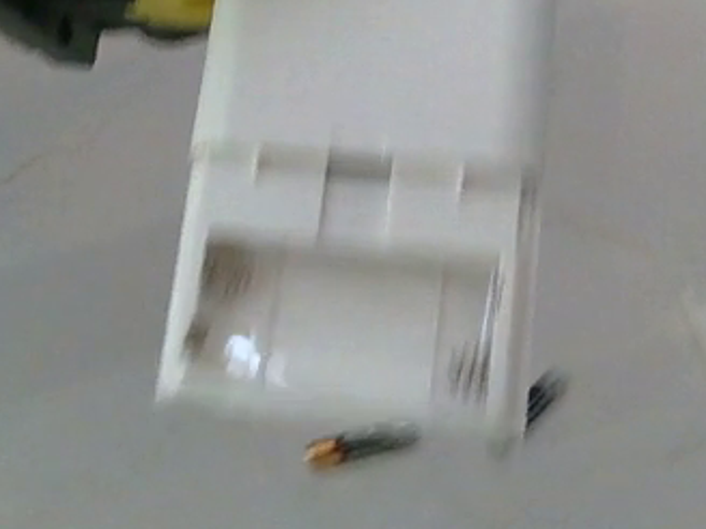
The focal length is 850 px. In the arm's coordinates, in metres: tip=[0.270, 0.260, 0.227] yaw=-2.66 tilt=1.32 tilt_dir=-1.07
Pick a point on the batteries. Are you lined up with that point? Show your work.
Batteries: at (356, 448)
Where the gripper would land, going straight down: below the picture
Offset right in the picture ≈ -0.036 m
Offset up in the picture ≈ 0.126 m
Picture right, in the arm's axes = (cos(yaw), sin(yaw)) = (cos(-2.66), sin(-2.66)) = (-0.886, -0.463)
Picture up, in the arm's axes = (-sin(yaw), cos(yaw)) = (0.463, -0.886)
Move = offset right × picture right + offset up × picture up = -0.036 × (-0.886, -0.463) + 0.126 × (0.463, -0.886) = (0.090, -0.095) m
Goal = tip + move = (0.270, 0.260) + (0.090, -0.095) = (0.360, 0.165) m
Distance to move = √(0.090² + (-0.095)²) = 0.131 m
Lined up (within 0.02 m)? 0.131 ≥ 0.02, so no
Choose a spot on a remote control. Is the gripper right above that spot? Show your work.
Remote control: at (388, 54)
Where the gripper would land, going straight down: below the picture
Offset right in the picture ≈ 0.001 m
Offset up in the picture ≈ 0.057 m
Picture right, in the arm's axes = (cos(yaw), sin(yaw)) = (cos(-2.66), sin(-2.66)) = (-0.886, -0.463)
Picture up, in the arm's axes = (-sin(yaw), cos(yaw)) = (0.463, -0.886)
Move = offset right × picture right + offset up × picture up = 0.001 × (-0.886, -0.463) + 0.057 × (0.463, -0.886) = (0.026, -0.051) m
Goal = tip + move = (0.270, 0.260) + (0.026, -0.051) = (0.296, 0.209) m
Distance to move = √(0.026² + (-0.051)²) = 0.057 m
Lined up (within 0.02 m)? 0.057 ≥ 0.02, so no
